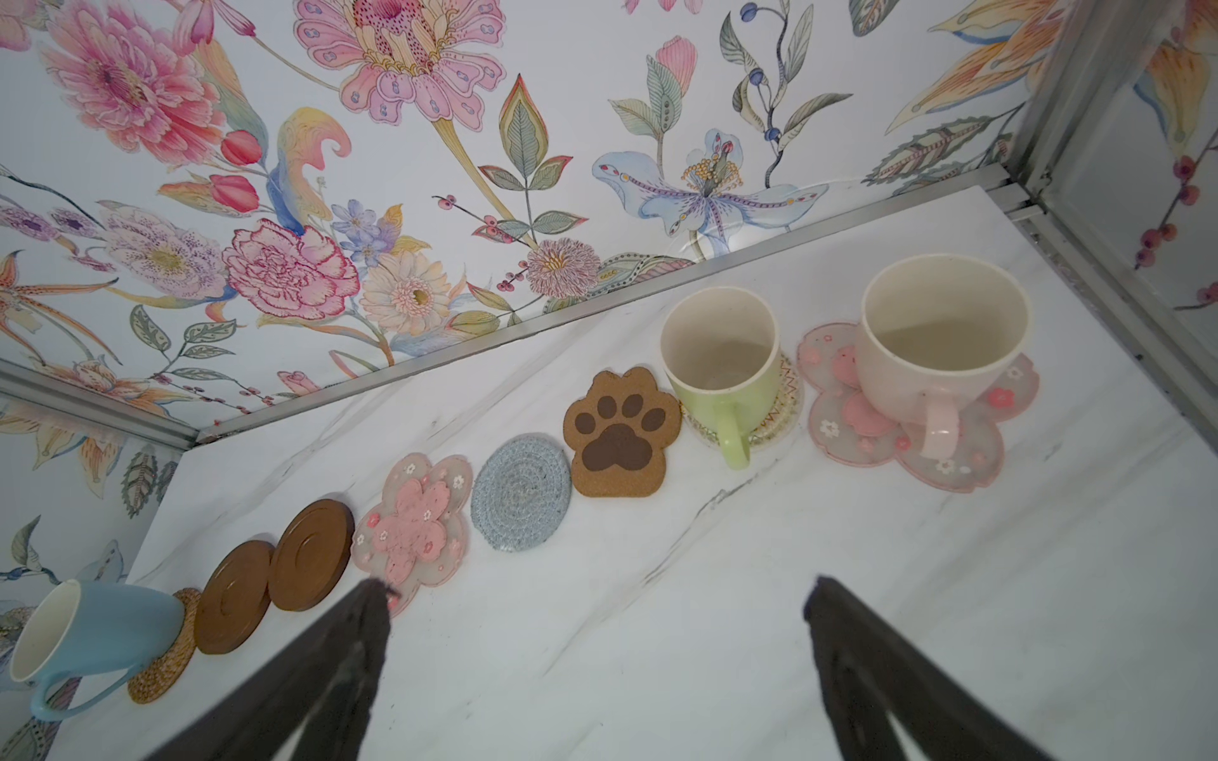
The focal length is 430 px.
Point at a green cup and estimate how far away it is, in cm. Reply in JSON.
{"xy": [720, 328], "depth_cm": 34.0}
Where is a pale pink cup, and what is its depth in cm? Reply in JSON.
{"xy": [945, 326], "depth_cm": 29.4}
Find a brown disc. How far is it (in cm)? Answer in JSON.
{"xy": [314, 543], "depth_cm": 48.1}
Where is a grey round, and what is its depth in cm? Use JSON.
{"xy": [522, 484], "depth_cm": 41.8}
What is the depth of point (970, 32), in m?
0.334
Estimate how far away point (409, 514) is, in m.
0.458
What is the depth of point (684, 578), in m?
0.331
